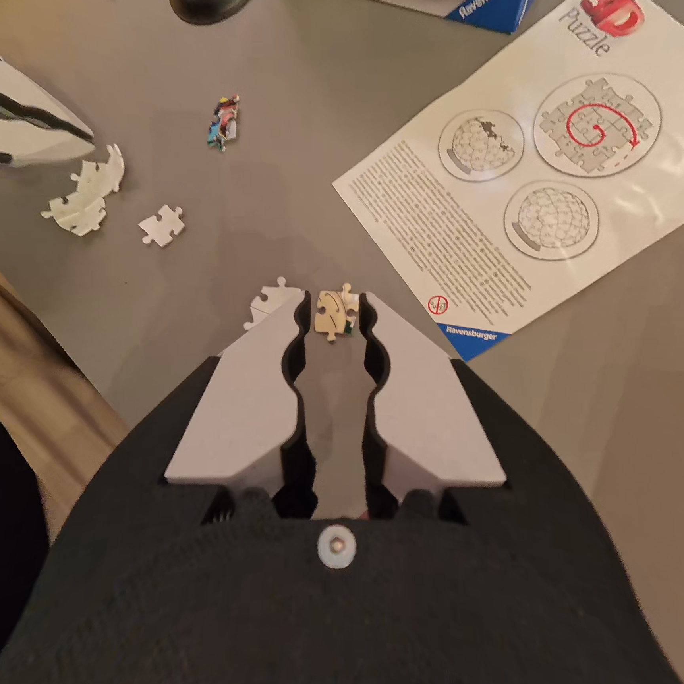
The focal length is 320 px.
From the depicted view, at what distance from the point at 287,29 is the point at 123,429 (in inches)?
13.62

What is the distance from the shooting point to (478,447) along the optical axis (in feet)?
0.233

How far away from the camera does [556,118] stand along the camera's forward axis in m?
0.189

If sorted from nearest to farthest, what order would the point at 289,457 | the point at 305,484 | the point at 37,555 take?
1. the point at 289,457
2. the point at 305,484
3. the point at 37,555

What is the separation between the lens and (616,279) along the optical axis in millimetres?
178

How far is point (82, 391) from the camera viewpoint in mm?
280

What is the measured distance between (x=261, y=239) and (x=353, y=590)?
0.219 m

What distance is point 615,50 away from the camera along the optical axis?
184mm

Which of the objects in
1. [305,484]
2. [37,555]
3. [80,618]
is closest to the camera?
[80,618]

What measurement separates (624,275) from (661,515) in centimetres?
12.4

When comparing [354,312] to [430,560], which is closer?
[430,560]

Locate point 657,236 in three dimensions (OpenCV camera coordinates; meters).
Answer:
(0.171, -0.058, 0.175)

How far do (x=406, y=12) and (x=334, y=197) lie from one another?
14.1 centimetres

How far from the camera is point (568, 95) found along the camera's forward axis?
188mm

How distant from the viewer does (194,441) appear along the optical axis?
0.231 feet

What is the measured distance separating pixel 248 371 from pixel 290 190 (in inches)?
7.07

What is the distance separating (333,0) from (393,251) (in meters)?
0.202

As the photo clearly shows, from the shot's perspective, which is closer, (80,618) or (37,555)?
(80,618)

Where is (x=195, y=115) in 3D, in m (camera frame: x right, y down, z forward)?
(-0.118, -0.182, 0.246)

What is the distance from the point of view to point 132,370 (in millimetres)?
241

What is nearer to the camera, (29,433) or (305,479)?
(305,479)

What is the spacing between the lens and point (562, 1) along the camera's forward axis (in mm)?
192

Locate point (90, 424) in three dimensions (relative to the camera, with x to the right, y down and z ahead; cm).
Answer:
(-21.2, 6.8, 26.9)
